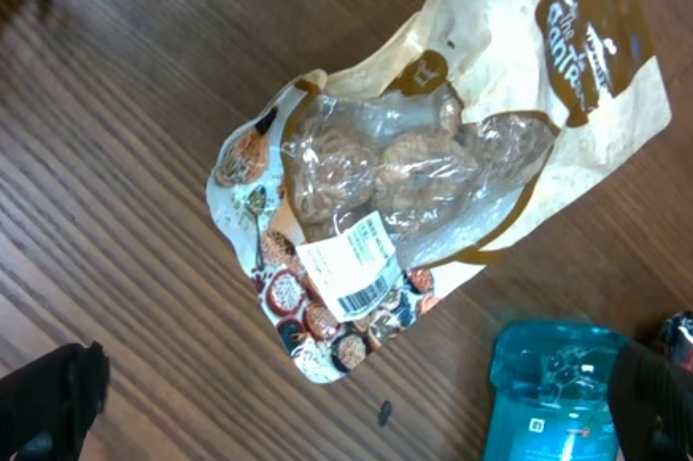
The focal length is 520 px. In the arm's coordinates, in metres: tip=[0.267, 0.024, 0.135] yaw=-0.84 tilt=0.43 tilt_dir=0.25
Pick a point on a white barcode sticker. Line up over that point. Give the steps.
White barcode sticker: pixel (350, 263)
Spot straight below the gripper: (291, 248)
Gap right in the image: about 0.025 m
Gap up in the image: about -0.006 m
Image right, in the arm's axes = (cos(yaw), sin(yaw)) = (cos(-0.84), sin(-0.84)) = (0.667, -0.745)
Image up, in the arm's axes = (-sin(yaw), cos(yaw)) = (0.745, 0.667)
Move = gap right * image right + gap up * image up = 0.025 * (0.667, -0.745) + (-0.006) * (0.745, 0.667) = (0.012, -0.023) m
Target = tip + move = (0.267, 0.024) + (0.012, -0.023) = (0.279, 0.001) m
Distance to move = sqrt(0.012^2 + (-0.023)^2) = 0.026 m
Lined up before moving (within 0.02 m)? 0.026 >= 0.02, so no
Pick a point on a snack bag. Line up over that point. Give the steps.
Snack bag: pixel (410, 156)
Spot straight below the gripper: (291, 248)
Gap right in the image: about 0.048 m
Gap up in the image: about 0.039 m
Image right, in the arm's axes = (cos(yaw), sin(yaw)) = (cos(-0.84), sin(-0.84)) = (0.667, -0.745)
Image up, in the arm's axes = (-sin(yaw), cos(yaw)) = (0.745, 0.667)
Move = gap right * image right + gap up * image up = 0.048 * (0.667, -0.745) + 0.039 * (0.745, 0.667) = (0.061, -0.010) m
Target = tip + move = (0.267, 0.024) + (0.061, -0.010) = (0.328, 0.014) m
Distance to move = sqrt(0.061^2 + (-0.010)^2) = 0.062 m
Lined up before moving (within 0.02 m)? 0.062 >= 0.02, so no
